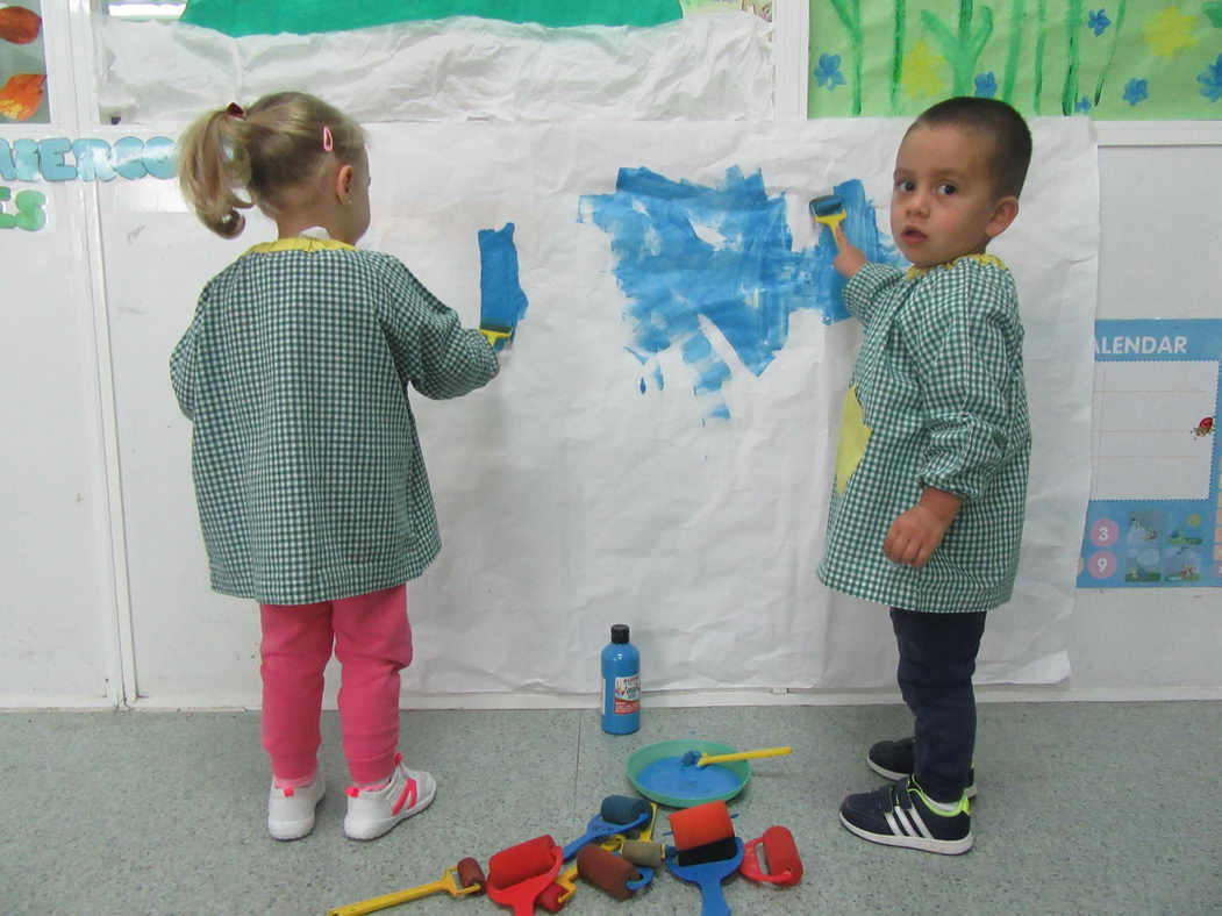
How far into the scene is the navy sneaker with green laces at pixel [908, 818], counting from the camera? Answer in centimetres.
~158.5 centimetres.
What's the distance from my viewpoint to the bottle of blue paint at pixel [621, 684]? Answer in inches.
~72.9 inches.
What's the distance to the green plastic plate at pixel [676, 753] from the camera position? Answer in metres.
~1.788 metres.
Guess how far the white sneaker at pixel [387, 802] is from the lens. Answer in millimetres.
~1622 millimetres.
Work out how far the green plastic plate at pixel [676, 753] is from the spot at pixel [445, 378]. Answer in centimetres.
~62.8 centimetres.
